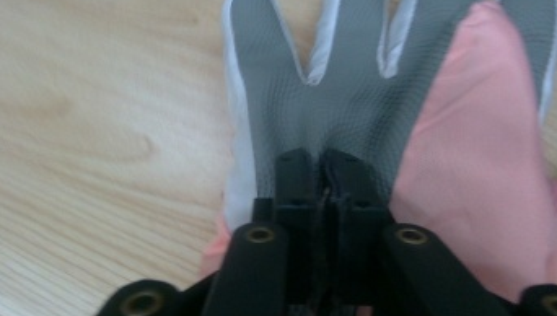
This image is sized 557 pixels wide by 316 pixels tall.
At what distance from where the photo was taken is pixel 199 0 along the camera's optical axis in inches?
6.54

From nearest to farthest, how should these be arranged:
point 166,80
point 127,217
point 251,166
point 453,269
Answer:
point 453,269
point 251,166
point 127,217
point 166,80

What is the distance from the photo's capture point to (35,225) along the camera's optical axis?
0.125 metres

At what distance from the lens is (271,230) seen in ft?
0.236

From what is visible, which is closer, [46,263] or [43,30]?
[46,263]

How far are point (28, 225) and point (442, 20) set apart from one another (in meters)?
0.174

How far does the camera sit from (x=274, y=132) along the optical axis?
0.112m

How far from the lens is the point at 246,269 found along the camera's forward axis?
0.061m

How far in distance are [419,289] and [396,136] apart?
0.069 m

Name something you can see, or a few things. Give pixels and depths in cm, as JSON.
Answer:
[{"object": "grey-palmed glove", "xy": [359, 92], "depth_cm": 13.1}]

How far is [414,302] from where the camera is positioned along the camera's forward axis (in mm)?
56

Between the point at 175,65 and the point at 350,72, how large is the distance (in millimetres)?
74

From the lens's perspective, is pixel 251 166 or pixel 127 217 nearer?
pixel 251 166

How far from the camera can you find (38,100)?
0.145 m

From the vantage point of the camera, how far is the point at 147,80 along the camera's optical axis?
14.9 centimetres

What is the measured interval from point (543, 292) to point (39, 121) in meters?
0.166

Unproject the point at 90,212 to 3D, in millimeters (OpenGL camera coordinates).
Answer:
(-68, -20, -127)

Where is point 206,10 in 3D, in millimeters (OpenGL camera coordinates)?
(-33, 68, -164)
